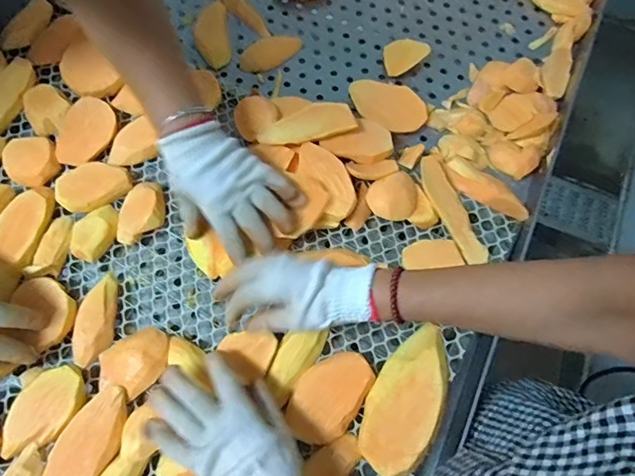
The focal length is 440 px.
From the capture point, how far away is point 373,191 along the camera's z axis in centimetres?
56.4

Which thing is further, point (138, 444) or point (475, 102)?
point (475, 102)

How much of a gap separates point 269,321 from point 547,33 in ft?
2.084

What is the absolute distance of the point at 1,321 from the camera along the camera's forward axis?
1.408ft

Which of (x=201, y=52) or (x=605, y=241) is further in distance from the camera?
(x=605, y=241)

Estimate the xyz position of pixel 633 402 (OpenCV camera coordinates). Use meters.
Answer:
(0.168, 0.088, 0.254)

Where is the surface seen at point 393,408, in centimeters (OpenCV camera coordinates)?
(7.7, 17.5, 46.5)

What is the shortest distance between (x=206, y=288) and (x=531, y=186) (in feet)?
1.496

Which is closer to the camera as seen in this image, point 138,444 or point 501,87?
point 138,444

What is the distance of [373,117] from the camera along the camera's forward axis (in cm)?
63.4

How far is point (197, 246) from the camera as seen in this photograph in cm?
53.8

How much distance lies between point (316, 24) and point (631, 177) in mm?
1294

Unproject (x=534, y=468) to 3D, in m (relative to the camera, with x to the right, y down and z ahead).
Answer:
(0.131, 0.141, 0.285)

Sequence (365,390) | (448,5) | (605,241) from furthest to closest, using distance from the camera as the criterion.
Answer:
1. (605,241)
2. (448,5)
3. (365,390)

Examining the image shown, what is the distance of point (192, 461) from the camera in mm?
395

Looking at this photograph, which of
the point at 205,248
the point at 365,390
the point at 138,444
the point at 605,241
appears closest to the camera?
the point at 138,444

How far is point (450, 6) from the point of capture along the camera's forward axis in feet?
2.445

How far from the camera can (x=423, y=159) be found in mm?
597

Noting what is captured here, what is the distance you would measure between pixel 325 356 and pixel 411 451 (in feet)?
0.417

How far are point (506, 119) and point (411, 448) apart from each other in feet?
1.504

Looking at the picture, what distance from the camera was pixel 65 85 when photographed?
0.611 metres

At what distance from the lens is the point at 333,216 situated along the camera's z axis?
21.49 inches

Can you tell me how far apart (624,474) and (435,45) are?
2.053 ft
